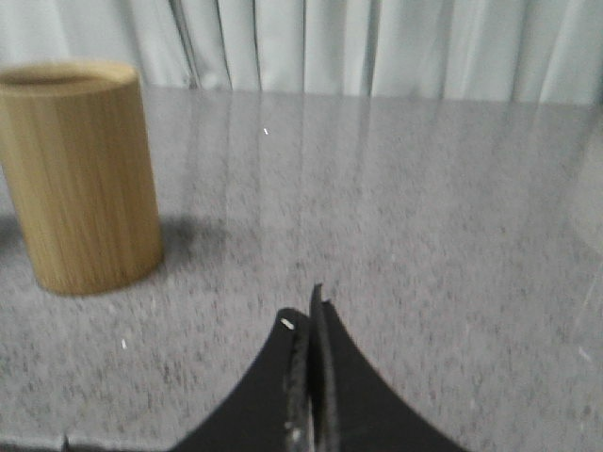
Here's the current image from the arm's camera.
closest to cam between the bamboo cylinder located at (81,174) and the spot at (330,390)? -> the spot at (330,390)
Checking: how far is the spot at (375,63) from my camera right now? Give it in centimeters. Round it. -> 72 centimeters
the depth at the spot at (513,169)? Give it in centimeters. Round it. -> 48 centimeters
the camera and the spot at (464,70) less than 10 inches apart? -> no
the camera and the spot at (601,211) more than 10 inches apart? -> yes
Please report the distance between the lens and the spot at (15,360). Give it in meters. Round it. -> 0.24 meters
